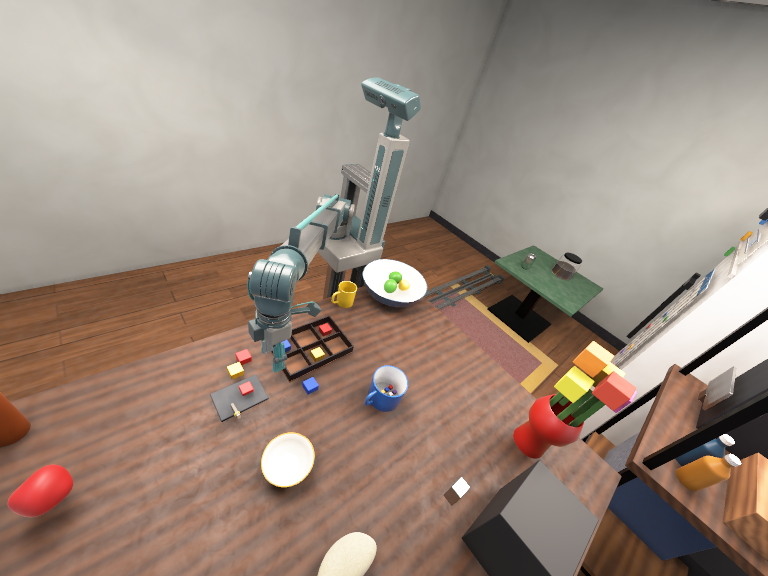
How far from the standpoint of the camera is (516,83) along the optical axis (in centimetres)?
324.2

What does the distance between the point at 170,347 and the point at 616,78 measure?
4.107 metres

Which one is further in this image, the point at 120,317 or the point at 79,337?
the point at 120,317

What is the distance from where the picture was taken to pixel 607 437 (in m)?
1.992

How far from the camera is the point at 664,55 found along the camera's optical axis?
2.400 meters

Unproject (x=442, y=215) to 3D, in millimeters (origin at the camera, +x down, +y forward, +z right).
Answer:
(-1045, 4421, 843)

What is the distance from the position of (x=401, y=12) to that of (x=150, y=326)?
3101mm

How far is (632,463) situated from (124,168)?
3082mm

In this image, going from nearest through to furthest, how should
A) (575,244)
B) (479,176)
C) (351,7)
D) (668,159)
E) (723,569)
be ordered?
(723,569)
(351,7)
(668,159)
(575,244)
(479,176)

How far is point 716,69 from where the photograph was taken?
2228 millimetres

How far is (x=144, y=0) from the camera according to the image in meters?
1.644

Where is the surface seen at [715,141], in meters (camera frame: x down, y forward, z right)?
(-1.109, 2.321, 2.508)

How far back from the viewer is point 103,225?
2.144 meters

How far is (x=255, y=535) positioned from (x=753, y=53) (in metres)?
3.822

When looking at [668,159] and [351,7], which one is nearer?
[351,7]

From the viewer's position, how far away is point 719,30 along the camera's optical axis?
2.173 meters

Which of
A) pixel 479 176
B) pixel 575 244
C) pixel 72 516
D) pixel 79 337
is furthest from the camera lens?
pixel 479 176

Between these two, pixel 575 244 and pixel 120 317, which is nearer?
pixel 120 317

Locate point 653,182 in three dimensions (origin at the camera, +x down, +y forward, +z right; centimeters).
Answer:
(-90.9, 264.1, 232.1)

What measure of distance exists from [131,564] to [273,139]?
261.2cm

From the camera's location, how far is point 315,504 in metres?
0.794

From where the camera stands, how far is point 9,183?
174.5 centimetres

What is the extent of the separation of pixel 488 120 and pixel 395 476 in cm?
384.4
